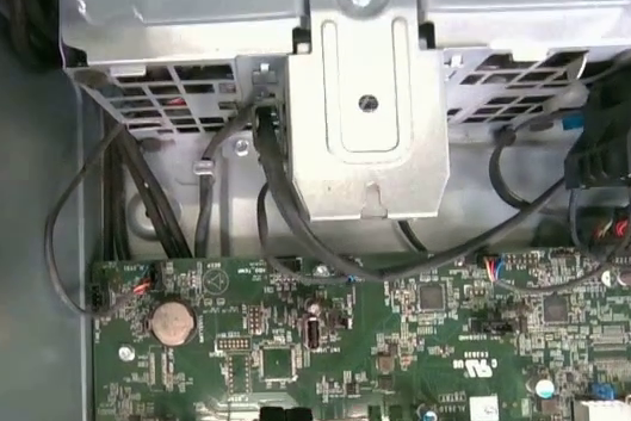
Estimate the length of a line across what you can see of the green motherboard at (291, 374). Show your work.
Real size ≈ 25.1 cm
Opposite edges: (93, 362), (630, 397)
Size in the image = √((630 − 93)² + (397 − 362)²) = 538 px
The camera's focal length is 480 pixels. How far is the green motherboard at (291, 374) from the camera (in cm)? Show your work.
Distance from the camera = focal length × real size / size in the image = 480 × 25.1 / 538 = 22.4 cm
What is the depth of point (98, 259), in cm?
23.6
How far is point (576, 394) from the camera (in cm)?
21.9
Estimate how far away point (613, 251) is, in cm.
21.1
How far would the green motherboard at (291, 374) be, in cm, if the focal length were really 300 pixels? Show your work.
Distance from the camera = focal length × real size / size in the image = 300 × 25.1 / 538 = 14.0 cm
